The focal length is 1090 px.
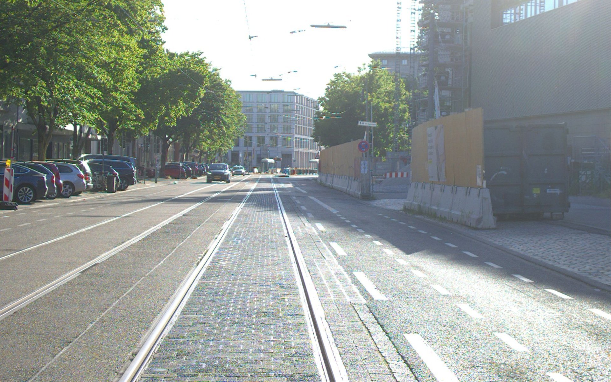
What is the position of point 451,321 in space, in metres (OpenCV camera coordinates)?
(1.47, 1.32, 10.83)

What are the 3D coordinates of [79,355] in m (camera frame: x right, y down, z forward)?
(-1.74, 1.29, 8.45)

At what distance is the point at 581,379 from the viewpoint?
26.5ft

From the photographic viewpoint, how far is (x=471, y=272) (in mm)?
16100

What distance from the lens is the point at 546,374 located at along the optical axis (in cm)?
831

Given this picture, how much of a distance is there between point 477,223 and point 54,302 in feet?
59.2

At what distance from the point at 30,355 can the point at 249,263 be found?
812 centimetres

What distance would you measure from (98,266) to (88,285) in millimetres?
2181

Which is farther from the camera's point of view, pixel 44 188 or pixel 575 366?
pixel 44 188

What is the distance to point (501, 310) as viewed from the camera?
11.9 meters

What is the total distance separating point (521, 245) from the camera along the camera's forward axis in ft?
71.9

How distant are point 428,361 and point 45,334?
129 inches

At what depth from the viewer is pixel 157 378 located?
7723 millimetres

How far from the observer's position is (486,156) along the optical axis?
27958 millimetres

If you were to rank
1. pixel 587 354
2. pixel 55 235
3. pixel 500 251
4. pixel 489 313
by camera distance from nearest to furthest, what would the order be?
pixel 587 354
pixel 489 313
pixel 500 251
pixel 55 235

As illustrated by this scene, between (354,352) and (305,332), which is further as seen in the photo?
(305,332)

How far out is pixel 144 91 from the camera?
2584 inches

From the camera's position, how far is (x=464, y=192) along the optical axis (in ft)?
102

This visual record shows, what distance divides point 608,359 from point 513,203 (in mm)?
21242

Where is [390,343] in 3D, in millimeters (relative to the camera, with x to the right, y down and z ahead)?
(756, 1347, 9426)

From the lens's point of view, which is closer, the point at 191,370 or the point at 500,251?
the point at 191,370

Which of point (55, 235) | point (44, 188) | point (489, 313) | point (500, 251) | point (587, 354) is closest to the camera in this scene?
point (587, 354)

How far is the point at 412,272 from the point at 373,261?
1.66 metres
